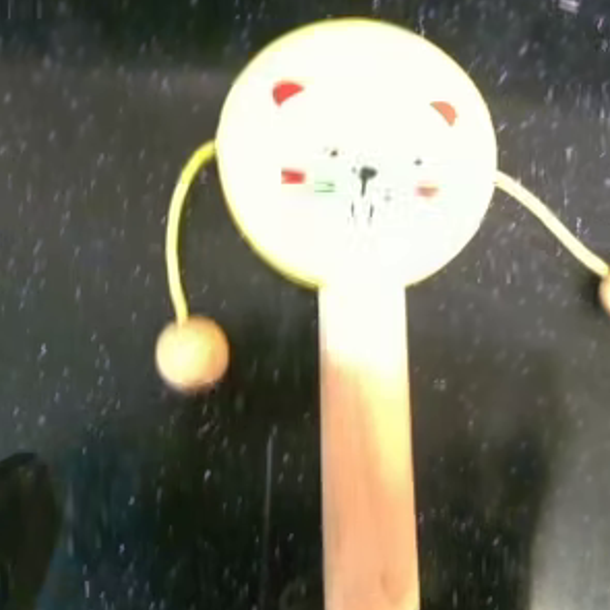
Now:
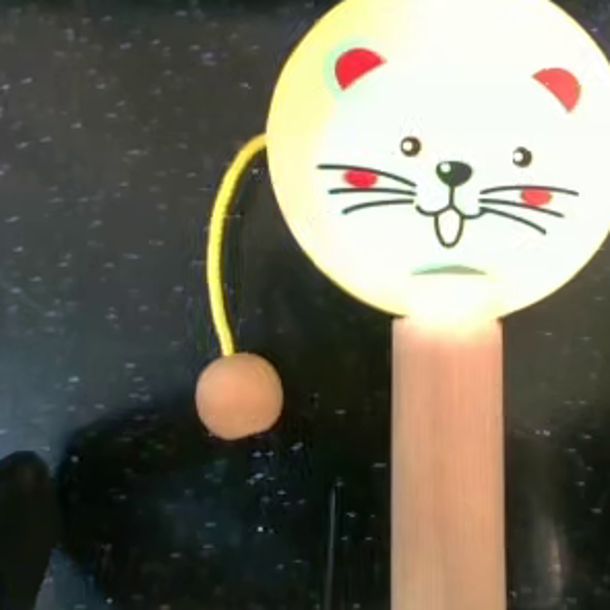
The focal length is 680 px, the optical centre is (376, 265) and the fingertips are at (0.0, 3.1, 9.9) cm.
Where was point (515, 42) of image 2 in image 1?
[411, 78]
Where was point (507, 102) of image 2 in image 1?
[406, 121]
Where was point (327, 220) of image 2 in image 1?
[266, 207]
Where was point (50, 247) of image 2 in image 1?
[24, 236]
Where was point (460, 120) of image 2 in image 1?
[370, 133]
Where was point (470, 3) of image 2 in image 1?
[374, 45]
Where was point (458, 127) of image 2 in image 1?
[368, 138]
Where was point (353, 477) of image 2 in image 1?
[286, 425]
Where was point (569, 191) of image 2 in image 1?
[451, 188]
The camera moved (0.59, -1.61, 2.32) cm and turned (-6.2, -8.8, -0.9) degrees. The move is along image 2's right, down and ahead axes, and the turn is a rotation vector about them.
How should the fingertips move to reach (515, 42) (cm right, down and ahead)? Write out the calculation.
Match in image 1: (411, 78)
Lens distortion: small
Without the rotation = (411, 78) rotated by (6.2, 8.8, 0.9) degrees = (525, -7)
Shift in y = -7 - 42 = -49 px
Pixels from centre = -7 - 265 = -272 px
Depth = (focal length * move down - pixels from centre * move ahead) / shift = (680 * (-1.61) - (-272) * 2.32) / (-49) = (-1094.8 - (-631.04)) / (-49) = -463.76 / (-49) = 9.5 cm
Right of the camera = (x - centre x) * depth / focal length = (515 - 376) * 9.5 / 680 = 1.9 cm
Down from the camera = (y - centre y) * depth / focal length = (42 - 265) * 9.5 / 680 = -3.1 cm
Offset = (right, down, depth) - fingertips = (1.9, -3.1, 9.5) - (0.0, 3.1, 9.9) = (1.9, -6.2, -0.4) cm
Would the fingertips close on that exact spot? no
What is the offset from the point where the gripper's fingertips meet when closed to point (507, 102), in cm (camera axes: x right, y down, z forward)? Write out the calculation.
Match in image 1: (406, 121)
Lens distortion: small
Without the rotation = (406, 121) rotated by (6.2, 8.8, 0.9) degrees = (518, 40)
Shift in y = 40 - 102 = -62 px
Pixels from centre = 40 - 265 = -225 px
Depth = (focal length * move down - pixels from centre * move ahead) / shift = (680 * (-1.61) - (-225) * 2.32) / (-62) = (-1094.8 - (-522)) / (-62) = -572.8 / (-62) = 9.2 cm
Right of the camera = (x - centre x) * depth / focal length = (507 - 376) * 9.2 / 680 = 1.8 cm
Down from the camera = (y - centre y) * depth / focal length = (102 - 265) * 9.2 / 680 = -2.2 cm
Offset = (right, down, depth) - fingertips = (1.8, -2.2, 9.2) - (0.0, 3.1, 9.9) = (1.8, -5.3, -0.7) cm
Would the fingertips close on that exact spot? no
